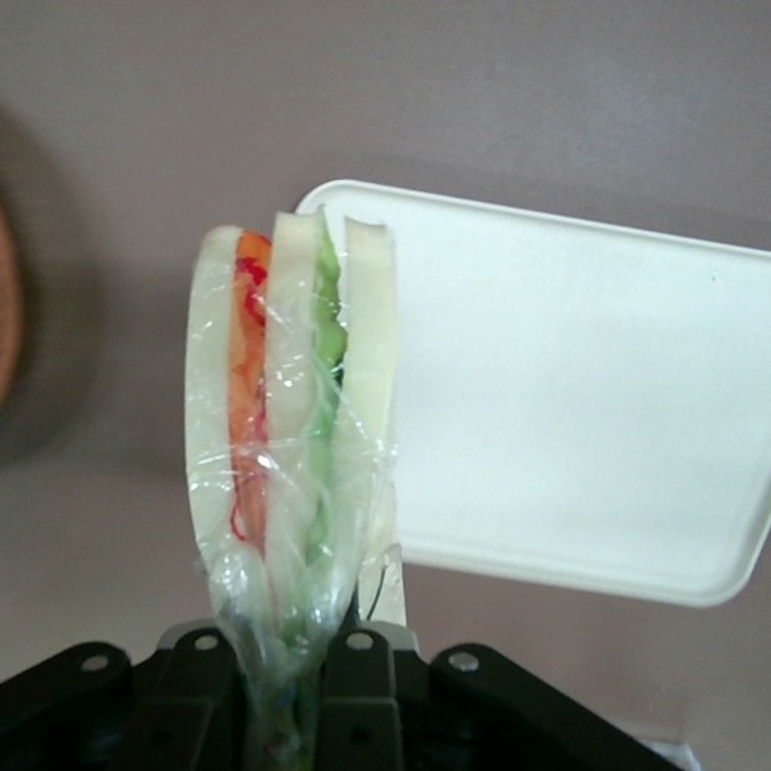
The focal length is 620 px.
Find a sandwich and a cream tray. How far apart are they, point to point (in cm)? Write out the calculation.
Sandwich: pixel (293, 434), depth: about 14.4 cm
Cream tray: pixel (599, 418), depth: about 44.2 cm
Offset across the image: about 19.2 cm
Depth offset = 44.2 - 14.4 = 29.8 cm
Straight-line distance = sqrt(offset across the image^2 + depth offset^2) = sqrt(19.2^2 + 29.8^2) = 35.4 cm
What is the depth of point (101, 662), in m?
0.108
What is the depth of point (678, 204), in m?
0.398
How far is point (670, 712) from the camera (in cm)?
51.7
